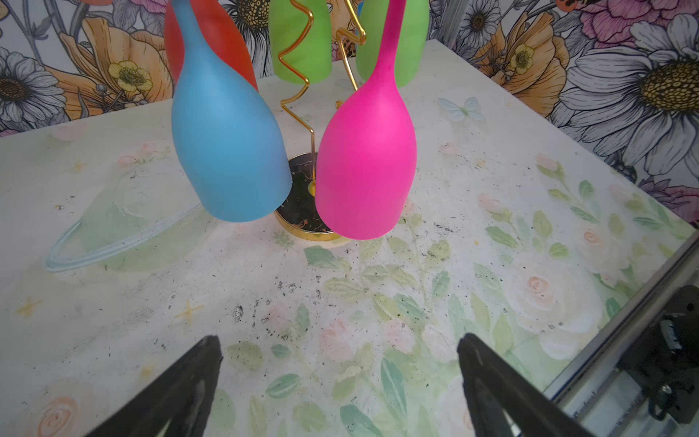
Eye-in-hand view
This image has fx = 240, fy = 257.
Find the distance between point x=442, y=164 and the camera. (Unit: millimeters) Maybe 470 mm.
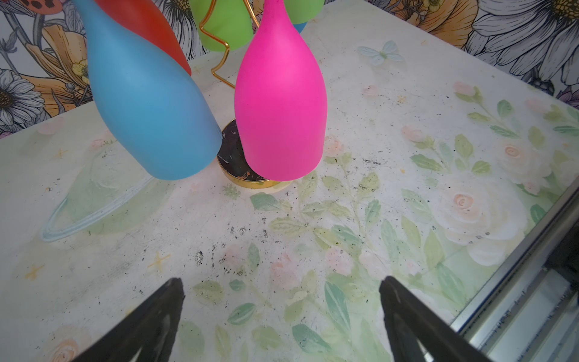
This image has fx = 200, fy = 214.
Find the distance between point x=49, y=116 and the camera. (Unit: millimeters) Maybe 476 mm.
